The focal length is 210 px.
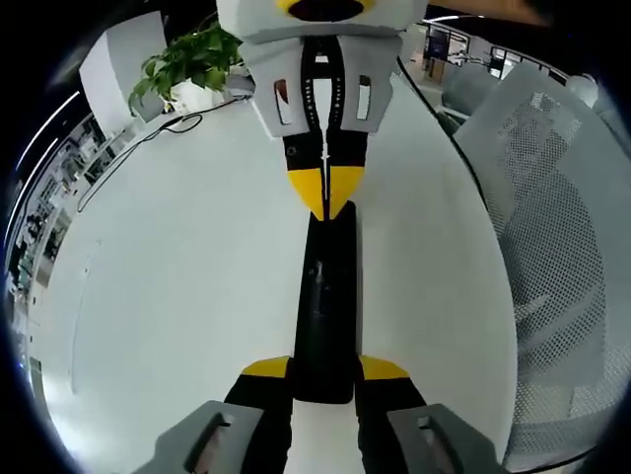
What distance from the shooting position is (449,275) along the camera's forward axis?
0.151 m

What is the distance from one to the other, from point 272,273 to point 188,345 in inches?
3.88

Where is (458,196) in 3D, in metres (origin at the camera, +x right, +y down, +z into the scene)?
(0.148, -0.064, 0.194)

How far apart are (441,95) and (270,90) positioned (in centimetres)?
157.5

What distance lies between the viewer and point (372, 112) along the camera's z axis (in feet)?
0.365

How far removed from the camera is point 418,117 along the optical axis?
0.983ft

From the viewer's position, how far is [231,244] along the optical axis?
0.180 meters

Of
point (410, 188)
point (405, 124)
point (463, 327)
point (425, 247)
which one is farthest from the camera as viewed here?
point (405, 124)

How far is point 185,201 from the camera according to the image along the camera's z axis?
0.218 meters

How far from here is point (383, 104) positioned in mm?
108

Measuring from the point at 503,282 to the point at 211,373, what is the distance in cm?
26.2

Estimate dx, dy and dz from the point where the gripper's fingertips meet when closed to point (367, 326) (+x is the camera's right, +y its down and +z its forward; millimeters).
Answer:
(31, 0, 14)

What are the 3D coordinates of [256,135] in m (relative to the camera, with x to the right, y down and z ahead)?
(-0.113, -0.188, 0.282)

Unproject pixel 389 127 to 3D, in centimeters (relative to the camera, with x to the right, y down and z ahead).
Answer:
(9.7, -19.5, 27.2)

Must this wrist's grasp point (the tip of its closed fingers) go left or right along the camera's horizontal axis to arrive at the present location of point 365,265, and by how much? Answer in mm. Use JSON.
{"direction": "right", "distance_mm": 32}

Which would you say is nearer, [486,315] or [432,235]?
[486,315]

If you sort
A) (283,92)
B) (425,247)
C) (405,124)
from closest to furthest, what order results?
(283,92), (425,247), (405,124)

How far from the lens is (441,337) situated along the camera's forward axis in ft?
0.421

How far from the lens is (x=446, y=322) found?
13.3 cm

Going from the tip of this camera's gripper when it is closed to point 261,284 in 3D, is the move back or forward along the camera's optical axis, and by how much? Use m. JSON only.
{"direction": "forward", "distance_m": 0.034}

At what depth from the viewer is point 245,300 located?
0.500ft

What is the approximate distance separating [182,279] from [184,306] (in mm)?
28

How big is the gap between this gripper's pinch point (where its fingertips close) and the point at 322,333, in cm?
1.1

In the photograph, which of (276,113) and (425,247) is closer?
(276,113)

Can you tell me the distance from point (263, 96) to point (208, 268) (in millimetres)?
148

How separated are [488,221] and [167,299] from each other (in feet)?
1.117

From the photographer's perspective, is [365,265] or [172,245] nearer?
[365,265]
